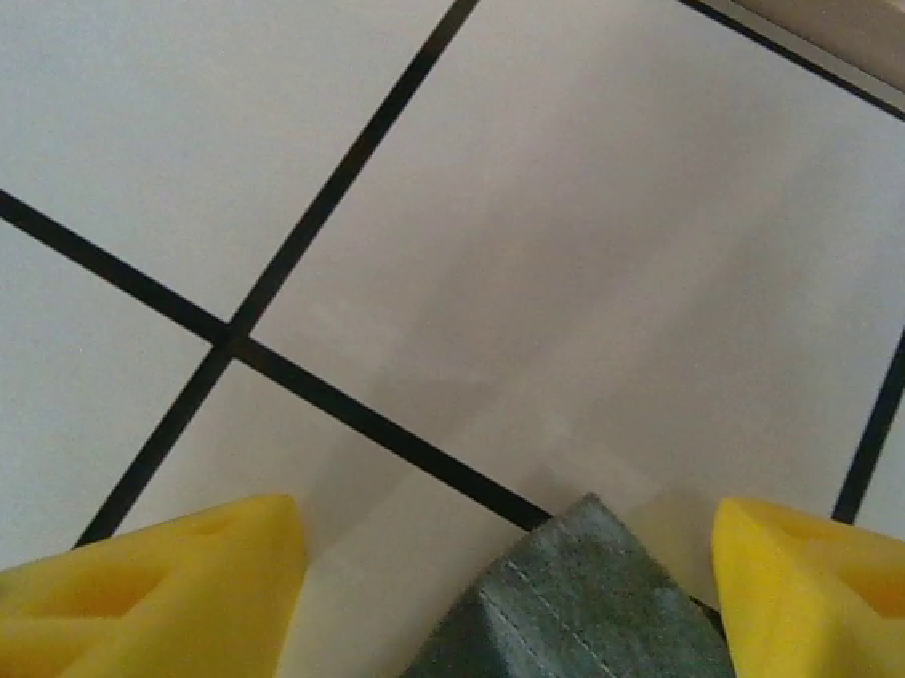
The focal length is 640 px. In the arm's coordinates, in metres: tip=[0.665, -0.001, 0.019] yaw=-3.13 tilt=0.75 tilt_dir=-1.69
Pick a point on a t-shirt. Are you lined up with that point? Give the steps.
T-shirt: at (580, 606)
Spot straight below the gripper: (503, 526)
Error right in the image ≈ 0.011 m
Error up in the image ≈ -0.011 m
Image right, in the arm's axes = (cos(yaw), sin(yaw)) = (cos(-3.13), sin(-3.13)) = (-1.000, -0.012)
Image up, in the arm's axes = (-sin(yaw), cos(yaw)) = (0.012, -1.000)
Move = error right * image right + error up * image up = 0.011 * (-1.000, -0.012) + (-0.011) * (0.012, -1.000) = (-0.011, 0.011) m
Target = tip + move = (0.665, -0.001) + (-0.011, 0.011) = (0.654, 0.010) m
Distance to move = sqrt((-0.011)^2 + 0.011^2) = 0.016 m
Lined up (within 0.02 m)? 0.016 < 0.02, so yes
